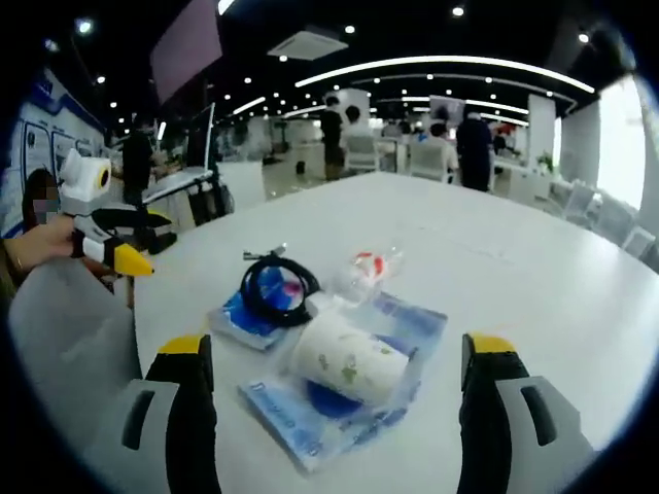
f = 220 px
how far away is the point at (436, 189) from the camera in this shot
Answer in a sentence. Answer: In camera coordinates, the point at (436, 189) has a depth of 32.2 inches.
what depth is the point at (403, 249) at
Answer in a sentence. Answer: Measured from the camera, the point at (403, 249) is 16.1 inches away.
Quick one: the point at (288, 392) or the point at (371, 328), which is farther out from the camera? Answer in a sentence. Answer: Ranking the point at (371, 328) and the point at (288, 392) by depth, the farther comes out as the point at (371, 328).
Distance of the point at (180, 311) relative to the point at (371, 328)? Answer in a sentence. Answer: In the real scene, the point at (371, 328) and the point at (180, 311) are separated by 11.3 inches, point to point.
